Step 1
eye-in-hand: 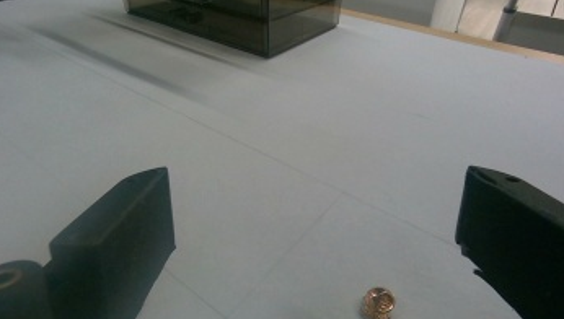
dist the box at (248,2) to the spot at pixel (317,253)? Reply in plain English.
The direct distance between the box at (248,2) and the spot at pixel (317,253) works out to 245 mm.
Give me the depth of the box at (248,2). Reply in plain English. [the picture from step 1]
The depth of the box at (248,2) is 319 mm.
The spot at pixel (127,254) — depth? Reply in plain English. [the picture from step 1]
Looking through the camera, the spot at pixel (127,254) is about 72 mm away.
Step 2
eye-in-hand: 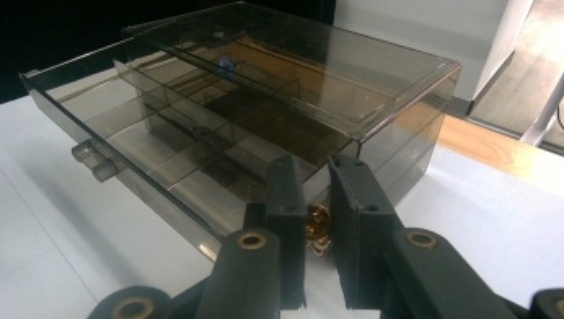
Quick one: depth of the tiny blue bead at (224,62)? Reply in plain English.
The estimated depth of the tiny blue bead at (224,62) from the camera is 274 mm.
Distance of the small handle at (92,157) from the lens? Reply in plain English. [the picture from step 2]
The small handle at (92,157) appears at a camera distance of 193 mm.
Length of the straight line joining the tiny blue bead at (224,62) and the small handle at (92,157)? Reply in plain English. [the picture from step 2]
The small handle at (92,157) lies at a distance from the tiny blue bead at (224,62) of about 124 mm.
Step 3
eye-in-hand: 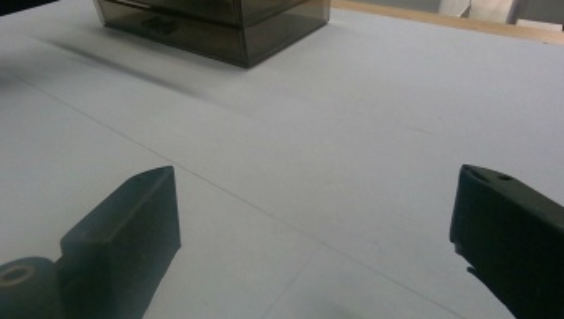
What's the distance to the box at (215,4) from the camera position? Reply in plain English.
The box at (215,4) lies at roughly 285 mm from the camera.
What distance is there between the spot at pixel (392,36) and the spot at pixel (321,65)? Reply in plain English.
Measured in 3D, the distance from the spot at pixel (392,36) to the spot at pixel (321,65) is 91 mm.
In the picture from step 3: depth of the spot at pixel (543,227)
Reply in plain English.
By my estimate, the spot at pixel (543,227) is 69 mm from the camera.
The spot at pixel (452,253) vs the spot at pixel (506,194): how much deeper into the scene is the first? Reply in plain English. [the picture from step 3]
The extra depth of the spot at pixel (452,253) over the spot at pixel (506,194) is 76 mm.
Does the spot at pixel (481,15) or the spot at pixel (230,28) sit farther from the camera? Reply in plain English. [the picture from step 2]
Between the spot at pixel (481,15) and the spot at pixel (230,28), the one lying at greater depth is the spot at pixel (481,15).
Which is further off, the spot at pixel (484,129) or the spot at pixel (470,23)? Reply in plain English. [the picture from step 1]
Of the spot at pixel (484,129) and the spot at pixel (470,23), the one sitting further away is the spot at pixel (470,23).
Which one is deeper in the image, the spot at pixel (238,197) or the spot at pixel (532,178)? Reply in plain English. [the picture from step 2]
Between the spot at pixel (238,197) and the spot at pixel (532,178), the one that lies farther from the camera is the spot at pixel (532,178).
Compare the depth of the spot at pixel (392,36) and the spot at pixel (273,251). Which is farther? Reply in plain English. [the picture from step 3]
When the spot at pixel (392,36) and the spot at pixel (273,251) are compared by camera distance, the farther is the spot at pixel (392,36).
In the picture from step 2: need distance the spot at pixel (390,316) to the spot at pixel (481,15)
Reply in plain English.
The spot at pixel (390,316) and the spot at pixel (481,15) are 1594 mm apart.
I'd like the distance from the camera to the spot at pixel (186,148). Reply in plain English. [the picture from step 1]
The distance between the lens and the spot at pixel (186,148) is 227 mm.
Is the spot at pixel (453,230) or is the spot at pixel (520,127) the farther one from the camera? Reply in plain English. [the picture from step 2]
Between the spot at pixel (453,230) and the spot at pixel (520,127), the object deeper in the scene is the spot at pixel (520,127).
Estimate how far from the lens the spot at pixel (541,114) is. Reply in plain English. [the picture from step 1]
The camera is separated from the spot at pixel (541,114) by 272 mm.
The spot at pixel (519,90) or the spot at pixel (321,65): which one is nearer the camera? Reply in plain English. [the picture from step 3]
Out of the spot at pixel (519,90) and the spot at pixel (321,65), closest to the camera is the spot at pixel (519,90).
